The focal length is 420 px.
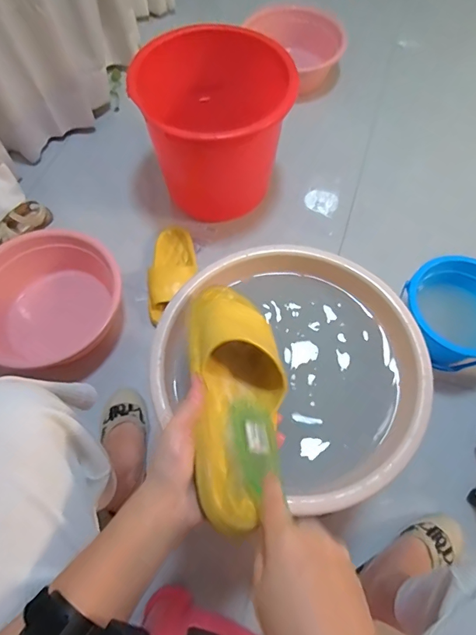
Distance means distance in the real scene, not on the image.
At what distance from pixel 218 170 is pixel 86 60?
52.7 cm

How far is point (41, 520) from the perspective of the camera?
343 millimetres

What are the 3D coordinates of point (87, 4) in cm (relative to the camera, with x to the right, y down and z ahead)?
(-37.1, -76.9, 102.4)

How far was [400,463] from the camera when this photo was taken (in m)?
0.450

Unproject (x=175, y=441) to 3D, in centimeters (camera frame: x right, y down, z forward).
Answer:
(-5.3, 10.4, 35.0)

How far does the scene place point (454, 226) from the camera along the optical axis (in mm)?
1860

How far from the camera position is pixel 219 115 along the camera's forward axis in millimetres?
953

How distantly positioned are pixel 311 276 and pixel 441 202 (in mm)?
1536

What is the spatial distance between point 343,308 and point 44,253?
656mm

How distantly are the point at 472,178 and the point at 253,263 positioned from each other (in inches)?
64.80

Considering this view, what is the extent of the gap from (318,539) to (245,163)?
72.4 centimetres

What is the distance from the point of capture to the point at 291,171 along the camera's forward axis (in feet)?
3.441

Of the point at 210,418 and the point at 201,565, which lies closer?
the point at 210,418

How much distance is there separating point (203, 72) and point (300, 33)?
1.428 ft

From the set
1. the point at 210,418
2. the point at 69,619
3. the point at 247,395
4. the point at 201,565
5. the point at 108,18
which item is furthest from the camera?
the point at 108,18

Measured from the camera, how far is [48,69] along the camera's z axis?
1016 millimetres

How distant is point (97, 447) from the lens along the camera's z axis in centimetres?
43.7

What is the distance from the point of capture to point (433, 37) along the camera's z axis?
63.19 inches

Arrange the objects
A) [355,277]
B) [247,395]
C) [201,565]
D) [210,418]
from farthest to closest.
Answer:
1. [201,565]
2. [355,277]
3. [247,395]
4. [210,418]

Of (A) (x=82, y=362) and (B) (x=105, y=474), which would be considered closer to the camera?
(B) (x=105, y=474)

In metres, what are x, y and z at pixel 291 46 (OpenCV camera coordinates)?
(0.150, -0.751, 1.158)

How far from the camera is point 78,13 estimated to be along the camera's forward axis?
1.004 metres

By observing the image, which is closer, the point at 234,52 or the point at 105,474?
the point at 105,474
